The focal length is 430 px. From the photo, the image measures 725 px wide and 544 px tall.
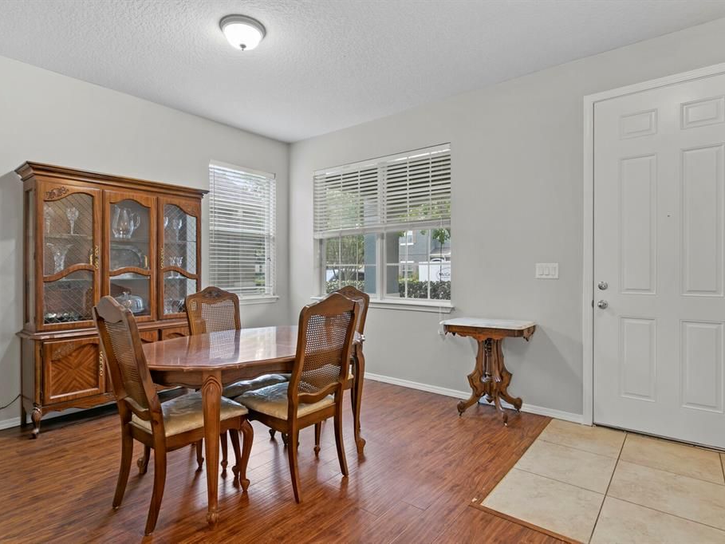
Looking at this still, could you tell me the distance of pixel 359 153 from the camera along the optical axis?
4662 millimetres

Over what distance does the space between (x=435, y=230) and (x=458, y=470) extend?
227cm

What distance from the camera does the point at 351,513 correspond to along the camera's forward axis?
203cm

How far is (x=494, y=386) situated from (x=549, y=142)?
1982mm

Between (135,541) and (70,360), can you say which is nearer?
(135,541)

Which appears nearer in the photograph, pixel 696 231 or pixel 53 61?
pixel 696 231

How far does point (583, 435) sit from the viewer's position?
2955 mm

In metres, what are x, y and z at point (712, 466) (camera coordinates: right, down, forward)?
(2.07, 1.15, 2.44)

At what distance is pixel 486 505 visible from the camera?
6.84 ft

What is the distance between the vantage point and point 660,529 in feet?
6.11

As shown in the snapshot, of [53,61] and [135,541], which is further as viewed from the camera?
[53,61]

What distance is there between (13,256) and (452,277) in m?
3.54

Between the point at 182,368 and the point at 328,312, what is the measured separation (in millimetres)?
697

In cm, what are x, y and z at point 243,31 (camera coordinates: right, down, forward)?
(-75, -153, 275)

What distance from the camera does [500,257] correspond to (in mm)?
3620

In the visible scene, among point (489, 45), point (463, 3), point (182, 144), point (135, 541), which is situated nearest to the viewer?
point (135, 541)

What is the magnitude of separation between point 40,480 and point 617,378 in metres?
3.70

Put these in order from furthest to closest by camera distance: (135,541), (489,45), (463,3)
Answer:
(489,45) → (463,3) → (135,541)

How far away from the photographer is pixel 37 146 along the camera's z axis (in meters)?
3.47

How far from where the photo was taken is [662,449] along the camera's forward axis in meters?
2.69

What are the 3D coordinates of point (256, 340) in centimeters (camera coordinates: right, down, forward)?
(-64, 41, 262)

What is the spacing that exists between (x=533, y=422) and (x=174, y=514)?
247cm

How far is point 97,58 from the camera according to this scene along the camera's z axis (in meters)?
3.27
